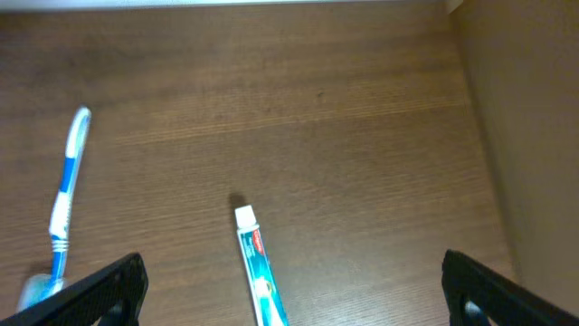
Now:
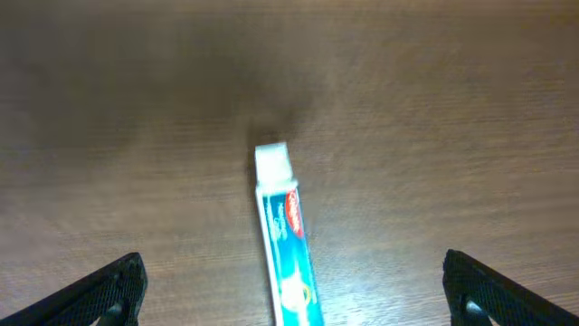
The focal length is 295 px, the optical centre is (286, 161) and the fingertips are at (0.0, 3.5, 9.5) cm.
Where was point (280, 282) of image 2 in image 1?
[254, 281]
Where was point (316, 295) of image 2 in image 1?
[275, 287]
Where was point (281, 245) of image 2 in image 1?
[253, 260]
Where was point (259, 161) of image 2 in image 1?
[237, 215]
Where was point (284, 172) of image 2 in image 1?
[252, 220]
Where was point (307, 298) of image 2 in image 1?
[269, 289]
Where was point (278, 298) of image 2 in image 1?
[254, 291]
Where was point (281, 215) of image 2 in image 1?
[251, 244]
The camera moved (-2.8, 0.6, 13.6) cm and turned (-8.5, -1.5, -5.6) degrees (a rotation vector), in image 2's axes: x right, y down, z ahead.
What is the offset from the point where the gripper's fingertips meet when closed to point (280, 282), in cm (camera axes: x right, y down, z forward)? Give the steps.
Match in image 1: (254, 281)
Lens distortion: small
Without the rotation = (254, 281) rotated by (8.5, 1.5, 5.6) degrees = (254, 229)
Parallax in y = 229 - 282 = -53 px
Pixels from centre = 229 - 161 = 68 px
Depth = (focal length * move down - pixels from centre * move ahead) / parallax = (295 * 0.6 - 68 * 13.6) / (-53) = (177 - 924.8) / (-53) = -747.8 / (-53) = 14.1 cm
Right of the camera = (x - centre x) * depth / focal length = (280 - 286) * 14.1 / 295 = -0.3 cm
Down from the camera = (y - centre y) * depth / focal length = (282 - 161) * 14.1 / 295 = 5.8 cm
Offset = (right, down, depth) - fingertips = (-0.3, 5.8, 14.1) - (0.0, 3.5, 9.5) = (-0.3, 2.3, 4.6) cm
Between the fingers? no
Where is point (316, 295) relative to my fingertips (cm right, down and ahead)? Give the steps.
Match in image 1: (275, 287)
Lens distortion: small
Without the rotation = (275, 287) rotated by (8.5, 1.5, 5.6) degrees = (274, 237)
Parallax in y = 237 - 295 = -58 px
Pixels from centre = 237 - 161 = 76 px
Depth = (focal length * move down - pixels from centre * move ahead) / parallax = (295 * 0.6 - 76 * 13.6) / (-58) = (177 - 1033.6) / (-58) = -856.6 / (-58) = 14.8 cm
Right of the camera = (x - centre x) * depth / focal length = (316 - 286) * 14.8 / 295 = 1.5 cm
Down from the camera = (y - centre y) * depth / focal length = (295 - 161) * 14.8 / 295 = 6.7 cm
Offset = (right, down, depth) - fingertips = (1.5, 6.7, 14.8) - (0.0, 3.5, 9.5) = (1.5, 3.2, 5.3) cm
Between the fingers? no
